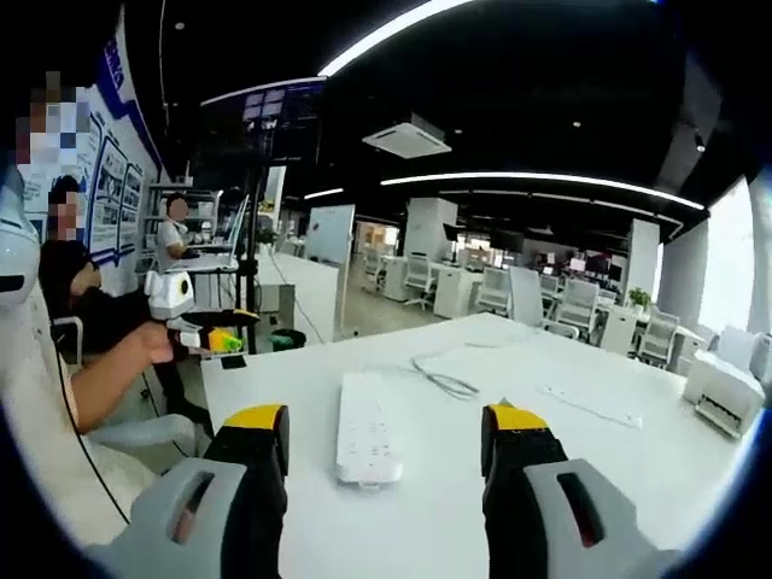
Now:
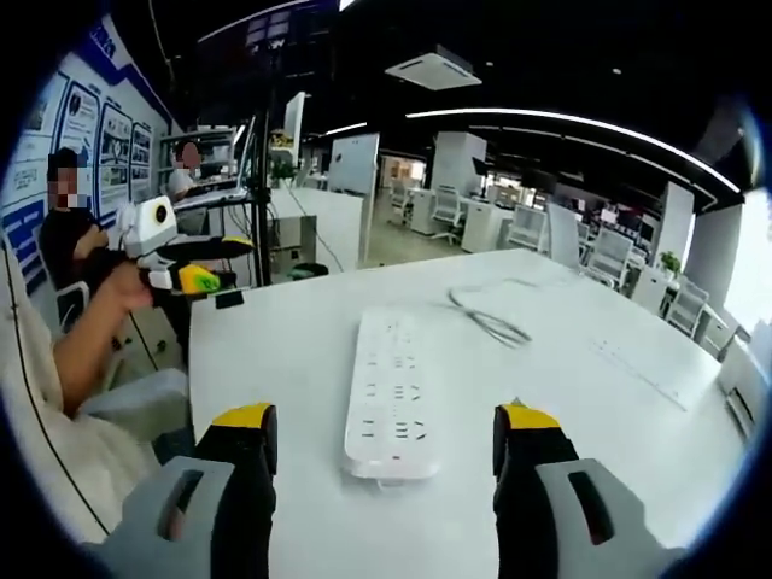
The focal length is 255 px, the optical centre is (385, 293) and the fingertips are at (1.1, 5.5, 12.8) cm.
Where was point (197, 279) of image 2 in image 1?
[224, 341]
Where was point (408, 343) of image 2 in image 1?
[378, 398]
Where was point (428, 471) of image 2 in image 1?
[394, 476]
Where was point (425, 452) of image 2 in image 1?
[391, 463]
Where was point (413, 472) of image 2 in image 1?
[383, 475]
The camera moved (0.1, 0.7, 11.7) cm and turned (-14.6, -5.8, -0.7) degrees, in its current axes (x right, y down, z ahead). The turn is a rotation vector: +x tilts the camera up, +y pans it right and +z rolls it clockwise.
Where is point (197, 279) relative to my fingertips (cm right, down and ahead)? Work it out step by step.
Match in image 1: (224, 341)
Lens distortion: too large to triangulate
Depth ≈ 20.9 cm
Right of the camera ≈ -19.3 cm
Down from the camera ≈ -1.5 cm
Offset = (right, down, depth) - fingertips = (-19.3, -1.5, 20.9) - (1.1, 5.5, 12.8) = (-20.4, -7.0, 8.1) cm
Between the fingers? no
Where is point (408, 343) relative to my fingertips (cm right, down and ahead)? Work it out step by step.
Match in image 1: (378, 398)
Lens distortion: too large to triangulate
Depth ≈ 28.1 cm
Right of the camera = (x - centre x) · depth / focal length = (408 - 385) · 28.1 / 255 = 2.5 cm
Down from the camera = (y - centre y) · depth / focal length = (343 - 293) · 28.1 / 255 = 5.5 cm
Offset = (right, down, depth) - fingertips = (2.5, 5.5, 28.1) - (1.1, 5.5, 12.8) = (1.4, 0.0, 15.3) cm
Between the fingers? no
